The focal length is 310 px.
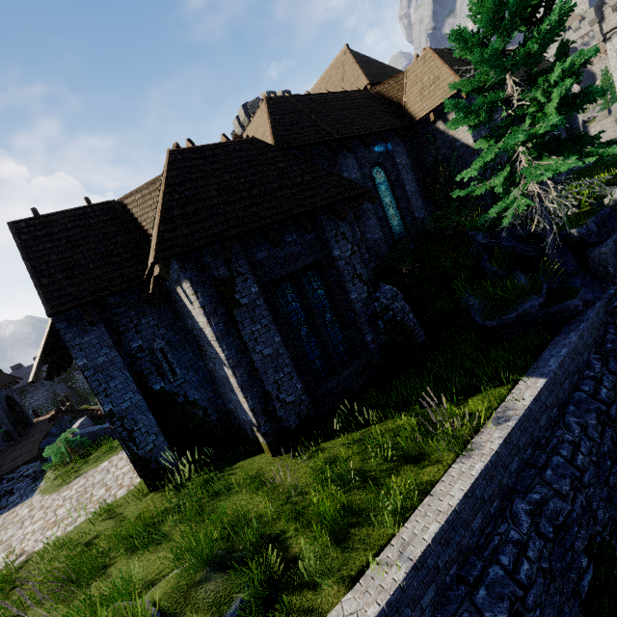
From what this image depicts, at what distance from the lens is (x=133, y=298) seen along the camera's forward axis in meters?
9.59

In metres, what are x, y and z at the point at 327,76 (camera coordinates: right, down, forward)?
(1.81, -22.35, 29.73)

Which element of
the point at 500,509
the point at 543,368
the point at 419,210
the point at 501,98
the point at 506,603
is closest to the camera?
the point at 506,603

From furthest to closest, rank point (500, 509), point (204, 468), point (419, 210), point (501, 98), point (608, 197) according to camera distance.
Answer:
point (419, 210), point (608, 197), point (501, 98), point (204, 468), point (500, 509)

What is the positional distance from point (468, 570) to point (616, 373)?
692 cm

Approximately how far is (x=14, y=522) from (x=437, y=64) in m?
26.7

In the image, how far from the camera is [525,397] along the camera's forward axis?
22.6 ft

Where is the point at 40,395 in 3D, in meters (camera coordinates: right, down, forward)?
(-41.76, 13.62, 48.16)

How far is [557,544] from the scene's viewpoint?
18.3 ft

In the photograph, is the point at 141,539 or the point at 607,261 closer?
the point at 141,539

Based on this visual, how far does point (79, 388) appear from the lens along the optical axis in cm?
5072

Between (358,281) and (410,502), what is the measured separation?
249 inches

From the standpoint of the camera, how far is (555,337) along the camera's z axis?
8.63m

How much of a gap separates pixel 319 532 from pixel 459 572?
2353mm

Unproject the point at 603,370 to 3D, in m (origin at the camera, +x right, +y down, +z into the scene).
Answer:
(7.88, 1.66, 8.25)

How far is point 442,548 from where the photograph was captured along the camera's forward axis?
4.91 m

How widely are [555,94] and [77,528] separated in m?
17.7

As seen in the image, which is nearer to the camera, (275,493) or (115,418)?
(275,493)

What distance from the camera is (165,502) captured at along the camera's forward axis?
853 centimetres

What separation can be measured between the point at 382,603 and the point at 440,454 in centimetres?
298

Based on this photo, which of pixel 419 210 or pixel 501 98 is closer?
pixel 501 98

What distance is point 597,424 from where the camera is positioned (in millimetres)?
7273

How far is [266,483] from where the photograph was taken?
7586 mm
